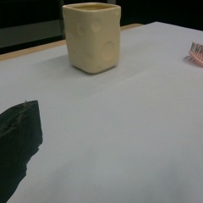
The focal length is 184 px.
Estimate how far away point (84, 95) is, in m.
0.289
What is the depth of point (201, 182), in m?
0.171
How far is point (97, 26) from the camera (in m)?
0.293
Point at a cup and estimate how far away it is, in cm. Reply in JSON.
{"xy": [93, 35], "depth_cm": 29.8}
